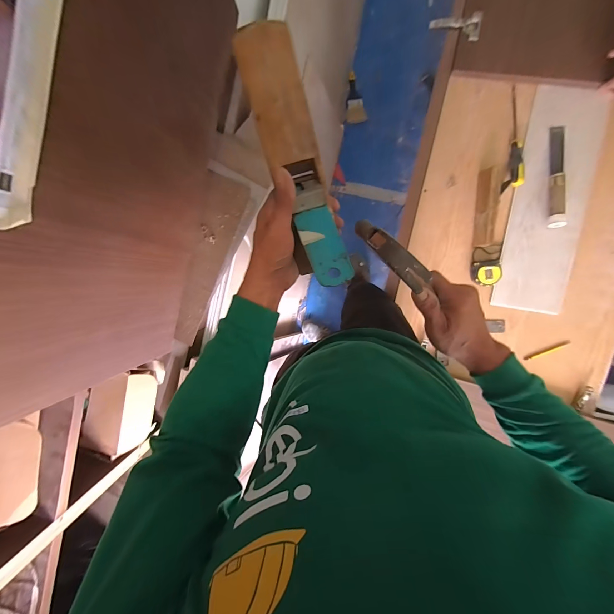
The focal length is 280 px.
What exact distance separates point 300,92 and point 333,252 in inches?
7.34

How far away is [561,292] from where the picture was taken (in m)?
0.764

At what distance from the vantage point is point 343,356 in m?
0.401

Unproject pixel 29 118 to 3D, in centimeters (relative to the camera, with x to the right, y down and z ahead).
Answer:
(-28.8, -19.6, 29.3)

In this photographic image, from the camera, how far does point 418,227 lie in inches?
30.79

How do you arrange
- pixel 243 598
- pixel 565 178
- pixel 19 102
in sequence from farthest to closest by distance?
pixel 565 178, pixel 19 102, pixel 243 598

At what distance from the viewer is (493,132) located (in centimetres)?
74.6

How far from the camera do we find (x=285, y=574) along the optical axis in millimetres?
163

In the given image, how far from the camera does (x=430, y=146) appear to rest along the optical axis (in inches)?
30.43

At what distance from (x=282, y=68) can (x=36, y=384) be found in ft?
1.796

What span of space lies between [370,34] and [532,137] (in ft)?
3.423

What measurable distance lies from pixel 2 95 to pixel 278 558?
0.455 meters

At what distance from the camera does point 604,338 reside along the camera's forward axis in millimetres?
759

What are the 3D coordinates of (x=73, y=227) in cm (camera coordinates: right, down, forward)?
(-31.5, -10.7, 38.0)

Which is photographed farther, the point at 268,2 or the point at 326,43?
the point at 326,43

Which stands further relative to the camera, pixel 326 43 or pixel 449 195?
pixel 326 43

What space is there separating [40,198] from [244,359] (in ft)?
0.974

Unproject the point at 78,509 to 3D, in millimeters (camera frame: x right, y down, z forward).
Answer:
(-440, 390, 544)

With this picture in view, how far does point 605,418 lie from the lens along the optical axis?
119.5 cm

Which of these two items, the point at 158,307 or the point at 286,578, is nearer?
the point at 286,578

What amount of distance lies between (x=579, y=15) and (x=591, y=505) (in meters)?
1.073

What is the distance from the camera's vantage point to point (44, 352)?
41.8 centimetres

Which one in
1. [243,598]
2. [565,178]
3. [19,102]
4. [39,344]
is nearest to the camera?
[243,598]
